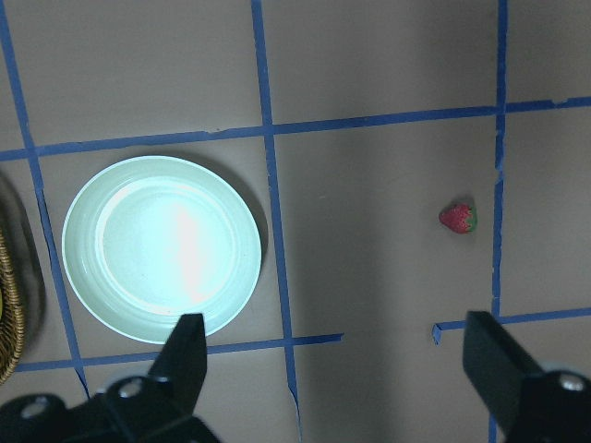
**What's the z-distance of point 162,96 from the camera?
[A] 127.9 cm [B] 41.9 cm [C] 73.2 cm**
B

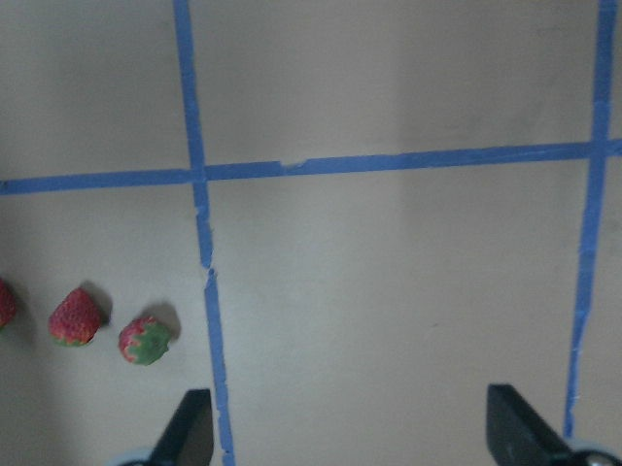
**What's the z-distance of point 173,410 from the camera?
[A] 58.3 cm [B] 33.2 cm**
B

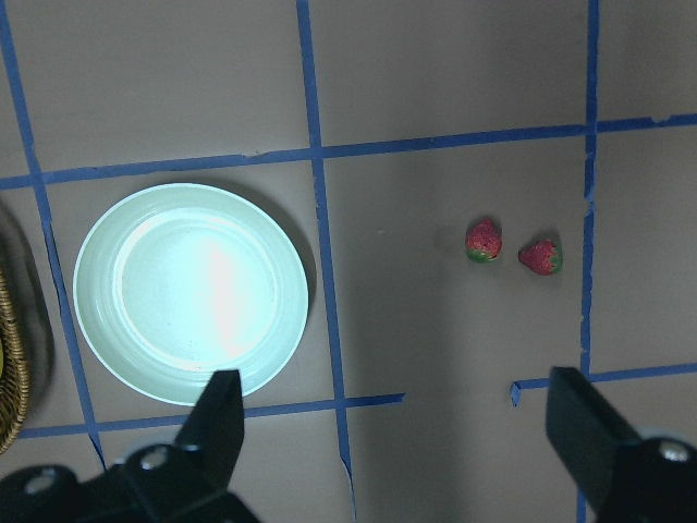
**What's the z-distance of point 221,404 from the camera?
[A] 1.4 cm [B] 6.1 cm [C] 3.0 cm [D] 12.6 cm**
D

